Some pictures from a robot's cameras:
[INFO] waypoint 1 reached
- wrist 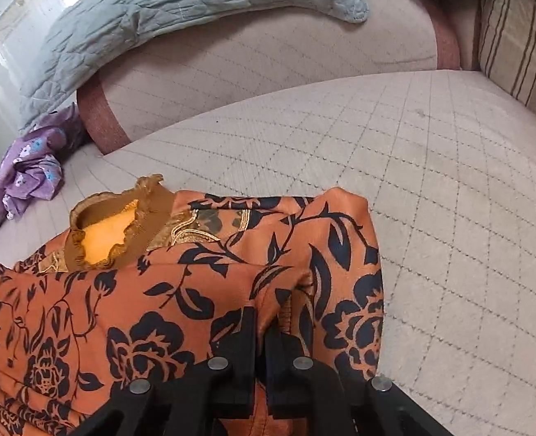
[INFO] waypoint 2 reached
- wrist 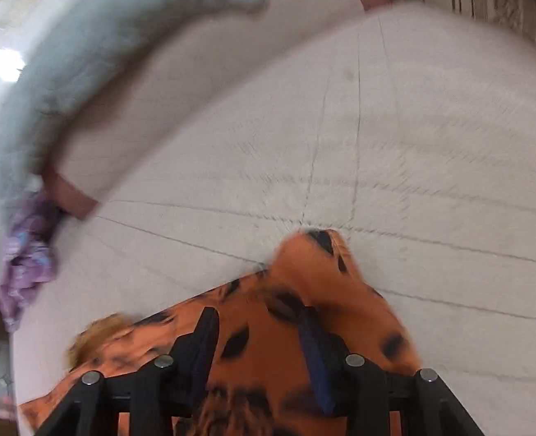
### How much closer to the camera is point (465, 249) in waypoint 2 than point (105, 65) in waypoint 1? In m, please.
0.200 m

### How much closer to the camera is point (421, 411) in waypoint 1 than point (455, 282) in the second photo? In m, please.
0.059 m

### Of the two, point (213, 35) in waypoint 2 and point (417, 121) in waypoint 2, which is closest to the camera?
point (417, 121) in waypoint 2

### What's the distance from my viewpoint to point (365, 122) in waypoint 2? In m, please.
~0.186 m

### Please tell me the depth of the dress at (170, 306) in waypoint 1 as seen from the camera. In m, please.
~0.132 m

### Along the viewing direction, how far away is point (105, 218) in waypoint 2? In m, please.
~0.351 m

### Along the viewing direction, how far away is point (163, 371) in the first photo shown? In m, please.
~0.114 m

